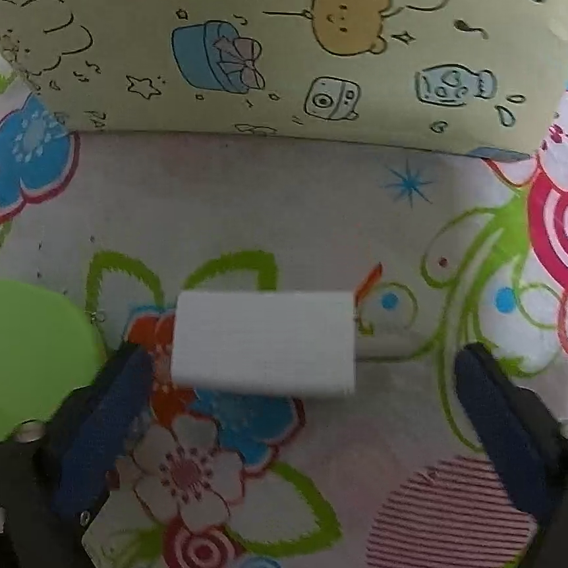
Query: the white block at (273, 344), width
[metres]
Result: roughly 0.025 metres
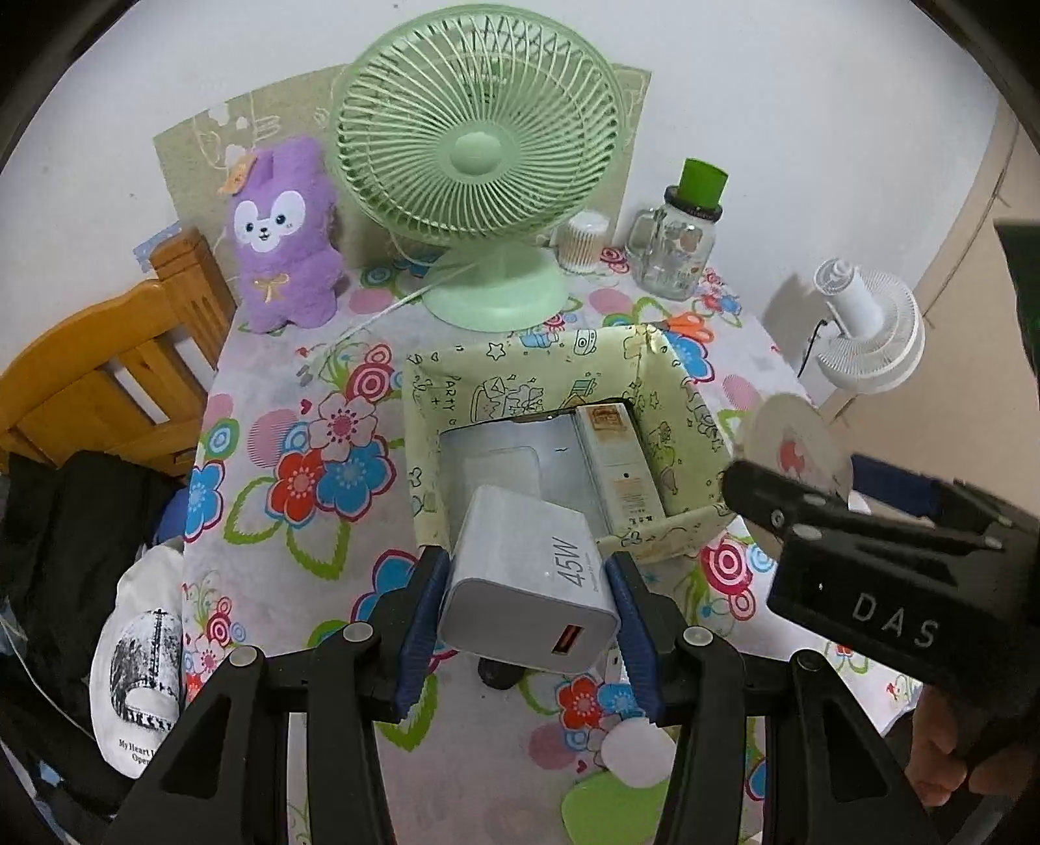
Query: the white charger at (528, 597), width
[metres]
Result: roughly 0.043 metres
